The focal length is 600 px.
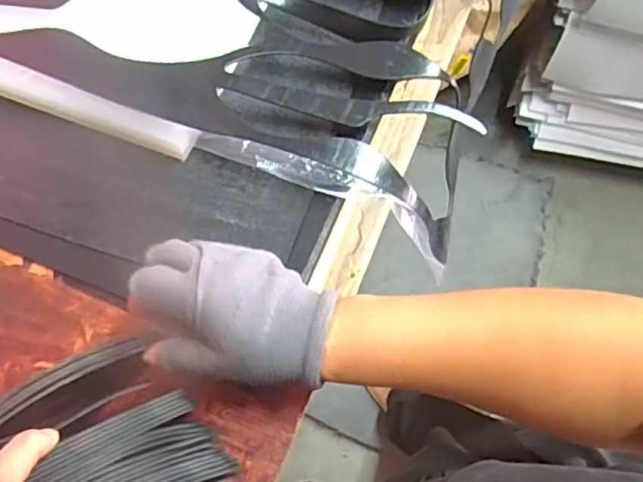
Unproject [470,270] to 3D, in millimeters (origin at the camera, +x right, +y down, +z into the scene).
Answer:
(333, 67, 1341)

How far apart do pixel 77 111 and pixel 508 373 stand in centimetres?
37.1

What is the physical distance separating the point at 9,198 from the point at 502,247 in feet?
3.704

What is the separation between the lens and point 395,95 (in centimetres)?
48.3

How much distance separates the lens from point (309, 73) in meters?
0.501

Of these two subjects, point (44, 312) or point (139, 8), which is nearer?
point (44, 312)

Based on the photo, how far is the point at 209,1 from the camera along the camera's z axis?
0.501 metres

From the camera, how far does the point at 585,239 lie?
4.539ft

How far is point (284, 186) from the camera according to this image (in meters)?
0.460

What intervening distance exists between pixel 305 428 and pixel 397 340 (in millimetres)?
1005

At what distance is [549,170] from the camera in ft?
4.823

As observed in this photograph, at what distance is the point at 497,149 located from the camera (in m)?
1.549

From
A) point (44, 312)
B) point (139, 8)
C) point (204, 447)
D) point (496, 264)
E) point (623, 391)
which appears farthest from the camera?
point (496, 264)

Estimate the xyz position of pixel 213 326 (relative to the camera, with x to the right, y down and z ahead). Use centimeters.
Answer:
(-5.8, 4.6, 32.6)

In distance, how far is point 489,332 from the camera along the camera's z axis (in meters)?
0.304

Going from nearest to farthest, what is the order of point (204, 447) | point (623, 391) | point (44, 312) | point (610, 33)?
1. point (623, 391)
2. point (204, 447)
3. point (44, 312)
4. point (610, 33)

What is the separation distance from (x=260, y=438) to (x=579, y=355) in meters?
0.215

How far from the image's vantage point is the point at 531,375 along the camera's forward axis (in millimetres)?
295

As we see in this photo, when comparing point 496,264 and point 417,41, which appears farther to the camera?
point 496,264

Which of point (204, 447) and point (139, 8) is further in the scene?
point (139, 8)

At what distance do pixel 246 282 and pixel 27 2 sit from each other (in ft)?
1.101

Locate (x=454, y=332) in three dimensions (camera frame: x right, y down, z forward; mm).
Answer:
(69, 47, 312)

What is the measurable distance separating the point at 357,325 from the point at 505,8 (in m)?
0.452
